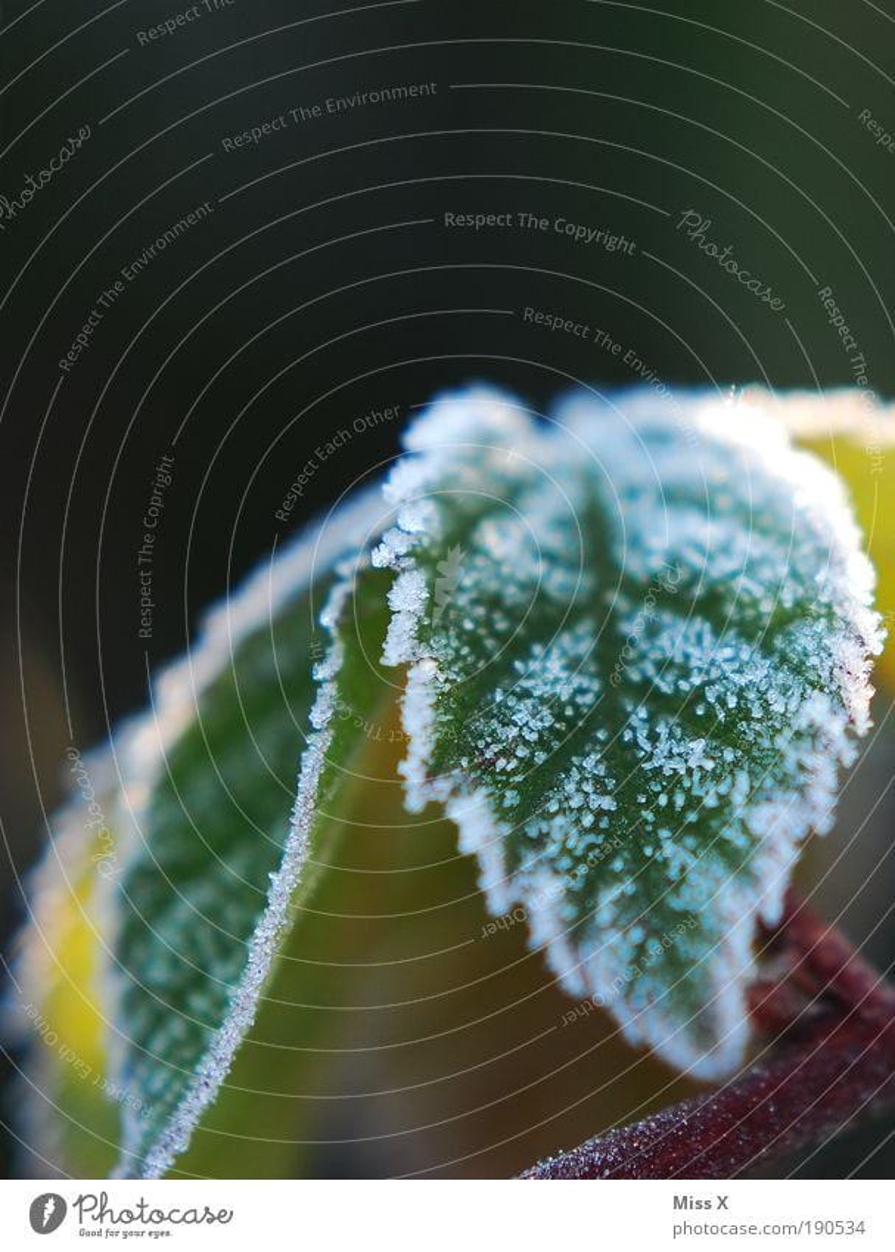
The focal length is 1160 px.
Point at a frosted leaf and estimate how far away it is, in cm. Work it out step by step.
Location: (221, 826)
Edges: (121, 1174), (375, 490)
Size in the image = sqrt((375 - 121)**2 + (1174 - 490)**2) = 730 px
True size ~ 4.3 cm
Depth = focal length * true size / size in the image = 1160 * 4.3 / 730 = 6.8 cm
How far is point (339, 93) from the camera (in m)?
0.07
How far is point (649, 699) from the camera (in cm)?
6.9
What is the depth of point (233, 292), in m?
0.07
